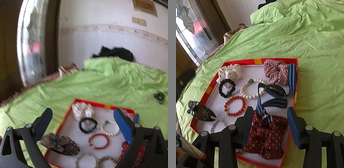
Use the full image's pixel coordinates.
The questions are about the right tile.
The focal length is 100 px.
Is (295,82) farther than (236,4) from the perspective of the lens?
No

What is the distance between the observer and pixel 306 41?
33.1 cm

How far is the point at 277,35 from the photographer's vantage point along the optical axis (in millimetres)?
417

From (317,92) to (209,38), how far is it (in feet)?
3.577

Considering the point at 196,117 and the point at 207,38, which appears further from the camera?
the point at 207,38

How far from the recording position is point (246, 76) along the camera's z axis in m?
0.296

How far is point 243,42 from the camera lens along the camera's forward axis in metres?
0.475

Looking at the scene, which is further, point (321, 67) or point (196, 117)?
point (321, 67)

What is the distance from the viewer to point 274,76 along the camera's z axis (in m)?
0.227

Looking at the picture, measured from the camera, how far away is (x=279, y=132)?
5.48 inches

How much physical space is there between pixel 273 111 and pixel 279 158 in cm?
9.9

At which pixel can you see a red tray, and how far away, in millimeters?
(285,148), 122 millimeters

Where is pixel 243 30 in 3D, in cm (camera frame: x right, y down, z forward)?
(-10.9, -33.3, 53.8)

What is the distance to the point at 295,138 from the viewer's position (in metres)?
0.069

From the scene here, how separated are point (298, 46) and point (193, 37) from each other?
97.0 centimetres

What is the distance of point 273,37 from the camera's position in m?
0.420

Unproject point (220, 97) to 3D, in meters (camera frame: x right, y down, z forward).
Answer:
(-0.121, 0.039, 0.277)

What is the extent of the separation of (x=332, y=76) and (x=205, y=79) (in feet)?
1.493
